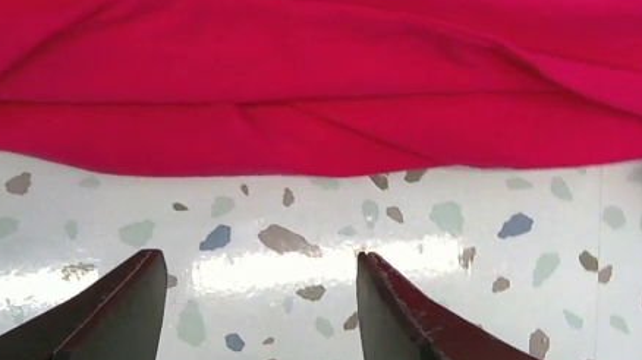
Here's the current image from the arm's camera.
Measured from the fingertips, the red cloth located at (252,47) is 0.112 metres away.
